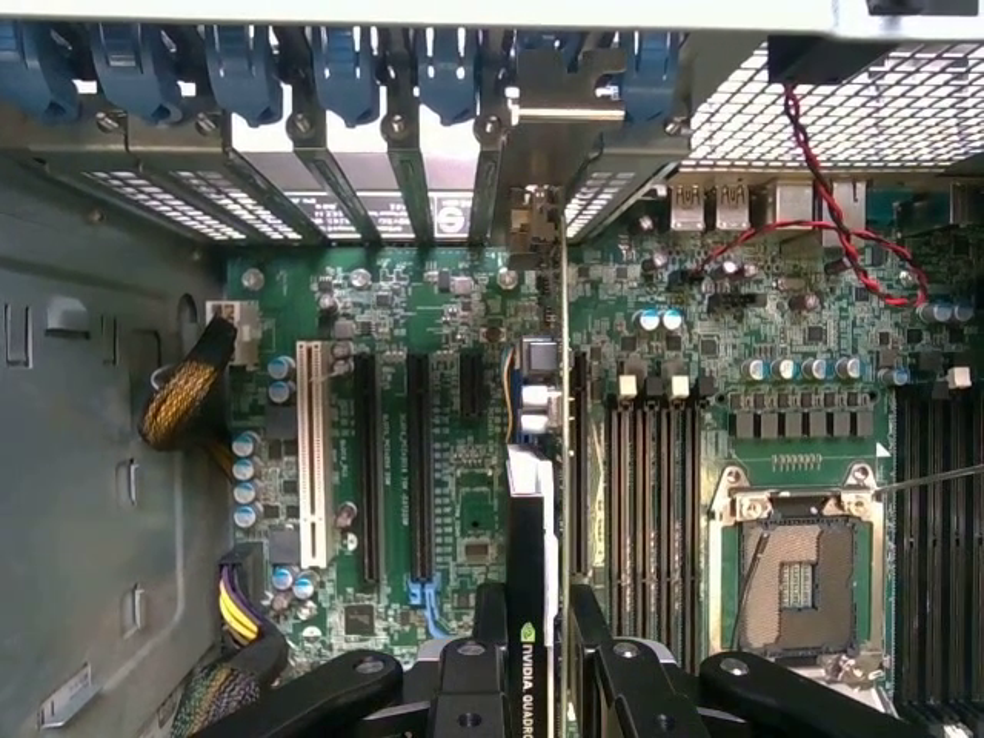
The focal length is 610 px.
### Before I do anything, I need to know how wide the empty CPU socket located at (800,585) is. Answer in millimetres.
47mm.

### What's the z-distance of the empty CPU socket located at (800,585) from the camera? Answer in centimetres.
25.2cm.

